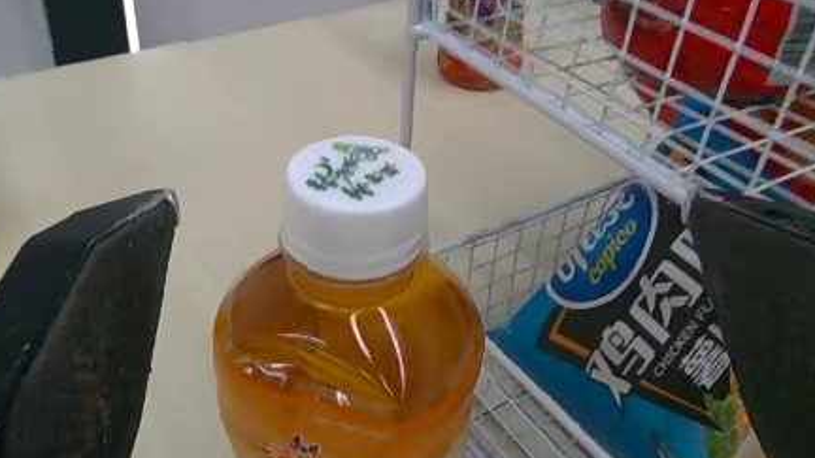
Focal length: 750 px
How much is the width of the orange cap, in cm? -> no orange cap in view
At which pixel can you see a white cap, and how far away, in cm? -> (355, 200), 14.6 cm
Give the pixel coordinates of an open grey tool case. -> not in frame
